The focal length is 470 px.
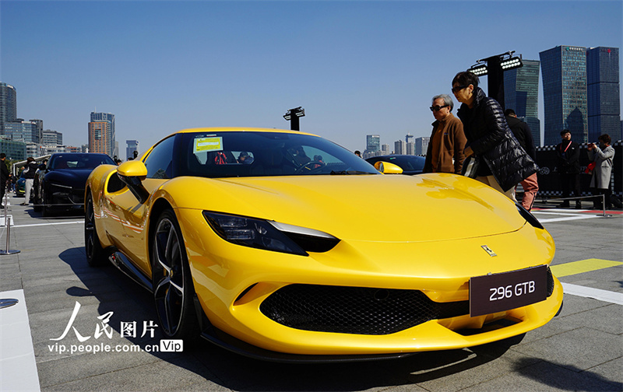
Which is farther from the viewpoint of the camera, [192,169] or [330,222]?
[192,169]

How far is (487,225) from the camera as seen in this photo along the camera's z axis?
7.13 feet

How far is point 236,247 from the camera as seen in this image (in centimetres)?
184

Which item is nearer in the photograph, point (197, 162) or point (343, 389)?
point (343, 389)

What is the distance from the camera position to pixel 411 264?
1.78 meters

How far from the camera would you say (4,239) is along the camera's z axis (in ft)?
22.2

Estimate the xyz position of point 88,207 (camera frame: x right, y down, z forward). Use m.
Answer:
(-2.19, 0.11, 4.61)

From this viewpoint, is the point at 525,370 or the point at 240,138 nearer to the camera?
the point at 525,370

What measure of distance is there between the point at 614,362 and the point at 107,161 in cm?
1146

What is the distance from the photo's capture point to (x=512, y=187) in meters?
3.92

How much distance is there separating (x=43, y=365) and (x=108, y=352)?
28cm

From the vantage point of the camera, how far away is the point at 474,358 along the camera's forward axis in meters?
2.13

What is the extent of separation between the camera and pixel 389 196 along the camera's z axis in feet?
7.77

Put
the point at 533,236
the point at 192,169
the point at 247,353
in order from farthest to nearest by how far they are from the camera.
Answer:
the point at 192,169, the point at 533,236, the point at 247,353

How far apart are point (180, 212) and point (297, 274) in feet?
2.42

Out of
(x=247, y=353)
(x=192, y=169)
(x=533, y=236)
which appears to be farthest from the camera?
(x=192, y=169)

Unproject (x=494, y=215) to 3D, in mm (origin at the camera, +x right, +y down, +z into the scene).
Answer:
(911, 95, 2334)

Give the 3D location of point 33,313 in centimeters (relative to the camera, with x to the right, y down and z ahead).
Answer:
(-179, 75, 302)

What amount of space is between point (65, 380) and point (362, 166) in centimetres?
213

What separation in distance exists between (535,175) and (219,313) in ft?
12.6

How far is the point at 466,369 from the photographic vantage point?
79.0 inches

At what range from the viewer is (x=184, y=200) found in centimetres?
220

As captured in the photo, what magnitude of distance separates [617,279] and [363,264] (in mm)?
3011
